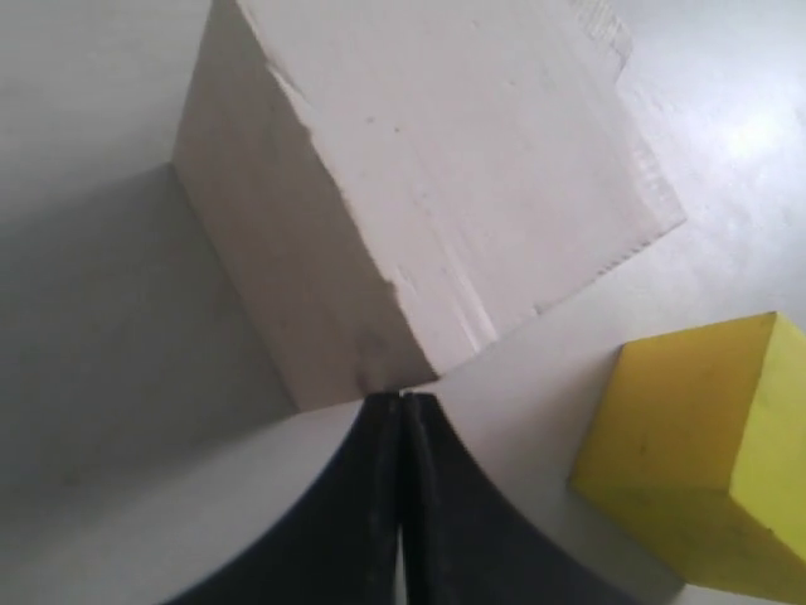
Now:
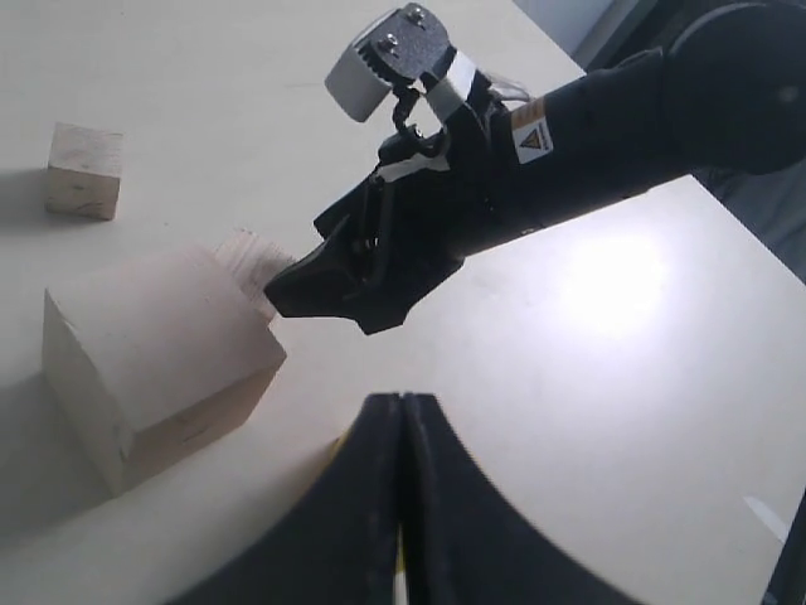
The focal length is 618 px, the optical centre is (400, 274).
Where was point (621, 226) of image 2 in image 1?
out of view
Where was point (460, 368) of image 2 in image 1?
[779, 254]
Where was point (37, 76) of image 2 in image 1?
out of view
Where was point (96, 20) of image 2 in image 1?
out of view
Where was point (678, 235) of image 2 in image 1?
out of view
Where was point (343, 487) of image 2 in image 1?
on the gripper
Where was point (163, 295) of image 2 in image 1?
[468, 38]
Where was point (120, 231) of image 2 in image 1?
out of view
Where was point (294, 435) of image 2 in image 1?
[559, 333]
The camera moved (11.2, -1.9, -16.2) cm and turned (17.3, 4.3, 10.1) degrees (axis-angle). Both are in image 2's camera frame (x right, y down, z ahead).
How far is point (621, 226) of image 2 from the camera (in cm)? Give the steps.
In image 1: out of view, so can't triangulate
Depth by eye ~ 67.7 cm
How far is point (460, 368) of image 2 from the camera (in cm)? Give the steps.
In image 1: (779, 254)
Lens distortion: small
Without the rotation = (779, 254) rotated by (-17.3, -4.3, -10.1) degrees = (732, 378)
Parallax in x = 732 - 460 = 272 px
Pixels from centre = 732 - 400 = 332 px
Depth = (focal length * move right - pixels from centre * move ahead) / parallax = (618 * 11.2 - 332 * (-16.2)) / 272 = (6921.6 - (-5378.4)) / 272 = 12300 / 272 = 45.2 cm
